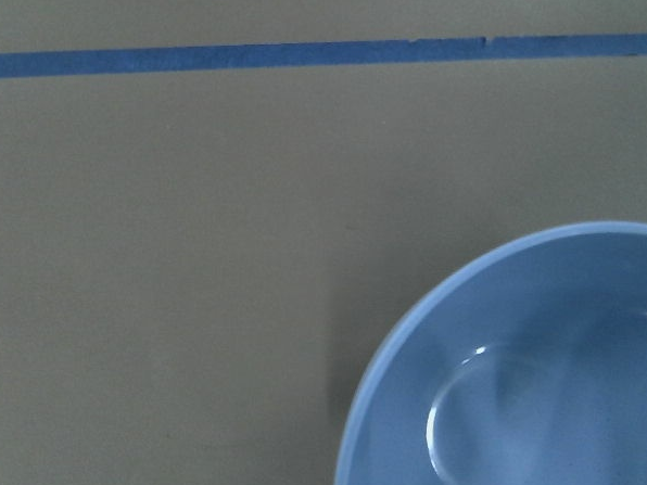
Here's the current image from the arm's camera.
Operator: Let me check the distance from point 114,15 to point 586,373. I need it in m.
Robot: 0.230
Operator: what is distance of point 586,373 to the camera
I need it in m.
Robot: 0.191
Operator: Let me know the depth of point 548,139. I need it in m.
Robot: 0.211
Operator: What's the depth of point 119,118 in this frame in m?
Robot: 0.198
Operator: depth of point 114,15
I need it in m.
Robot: 0.200
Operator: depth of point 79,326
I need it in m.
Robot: 0.192
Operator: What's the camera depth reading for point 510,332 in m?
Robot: 0.188
